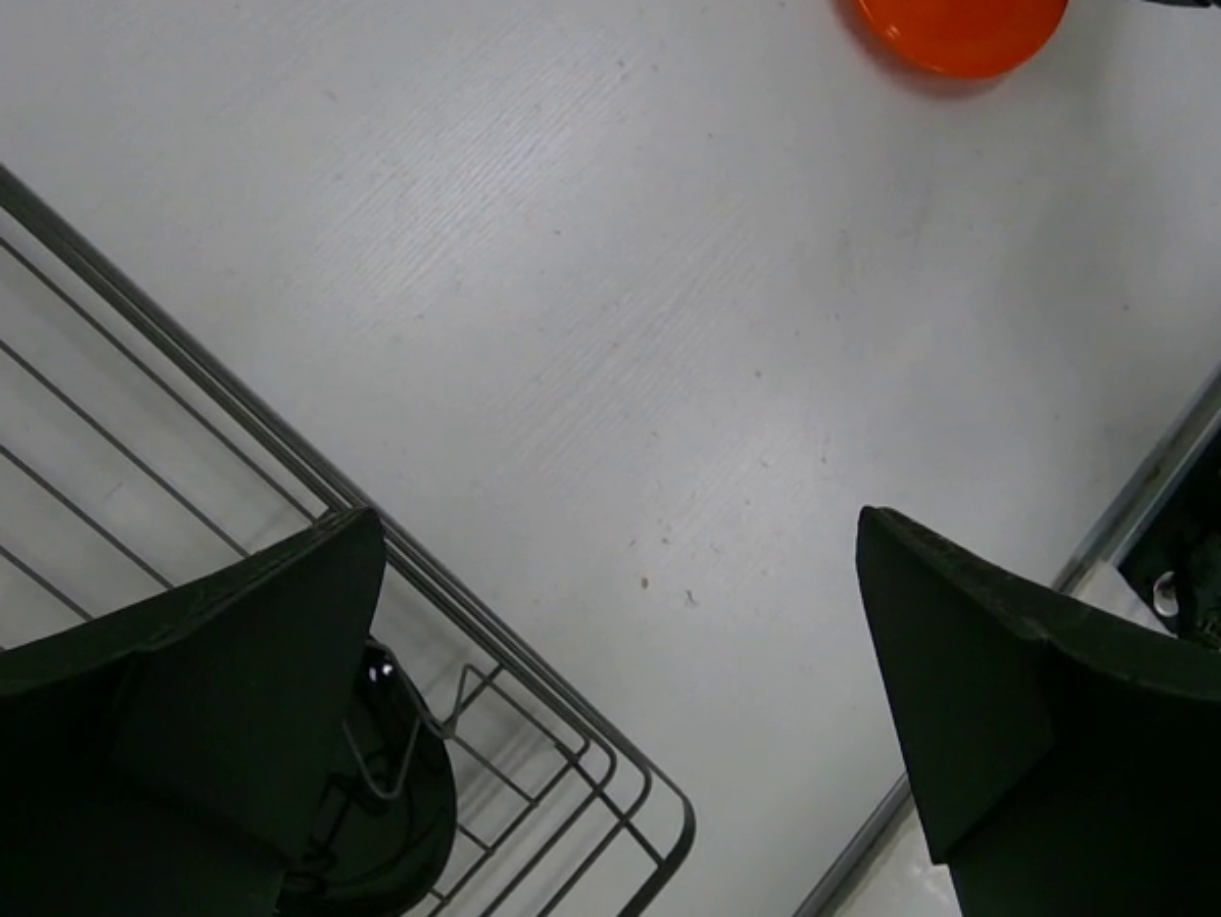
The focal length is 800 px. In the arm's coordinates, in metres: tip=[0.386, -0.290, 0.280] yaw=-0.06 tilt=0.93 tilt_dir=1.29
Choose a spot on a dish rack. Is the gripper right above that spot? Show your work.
Dish rack: pixel (141, 472)
Spot straight below the gripper: (486, 477)
Error right in the picture ≈ -0.153 m
Error up in the picture ≈ 0.004 m
Picture right, in the arm's axes = (cos(yaw), sin(yaw)) = (cos(-0.06), sin(-0.06)) = (0.998, -0.060)
Picture up, in the arm's axes = (-sin(yaw), cos(yaw)) = (0.060, 0.998)
Move = error right · picture right + error up · picture up = -0.153 · (0.998, -0.060) + 0.004 · (0.060, 0.998) = (-0.152, 0.013) m
Goal = tip + move = (0.386, -0.290) + (-0.152, 0.013) = (0.234, -0.277) m
Distance to move = √((-0.152)² + 0.013²) = 0.153 m
Lined up (within 0.02 m)? 0.153 ≥ 0.02, so no
